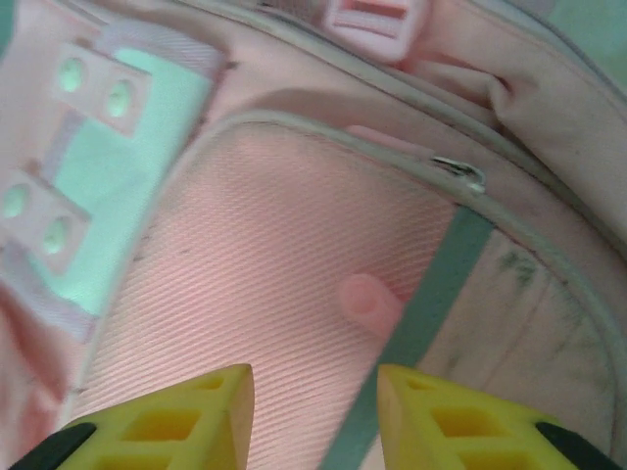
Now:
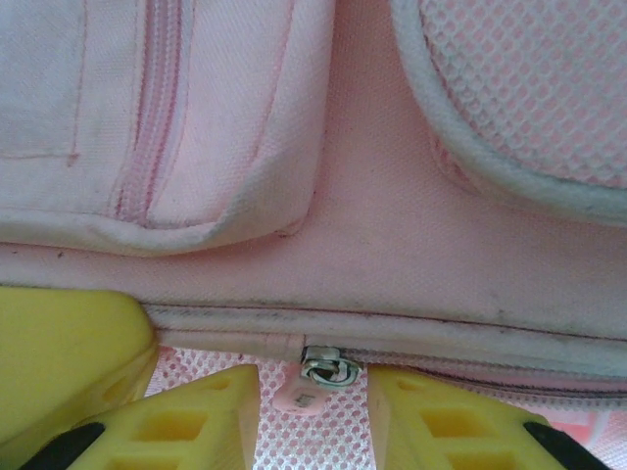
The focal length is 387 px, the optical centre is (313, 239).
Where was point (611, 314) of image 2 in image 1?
out of view
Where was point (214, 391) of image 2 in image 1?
on the gripper
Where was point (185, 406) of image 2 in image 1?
on the gripper
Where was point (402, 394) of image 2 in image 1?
on the gripper
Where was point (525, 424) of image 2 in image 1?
on the gripper
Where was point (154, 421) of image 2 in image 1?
on the gripper
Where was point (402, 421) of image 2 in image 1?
on the gripper
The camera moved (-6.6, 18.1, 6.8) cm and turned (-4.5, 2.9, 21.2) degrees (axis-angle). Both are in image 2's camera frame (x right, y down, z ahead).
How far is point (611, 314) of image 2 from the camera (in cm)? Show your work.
In image 1: out of view, so can't triangulate
Depth: about 7.3 cm
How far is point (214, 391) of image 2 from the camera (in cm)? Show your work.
In image 1: it moves with the camera, so can't triangulate
Depth: about 7.6 cm
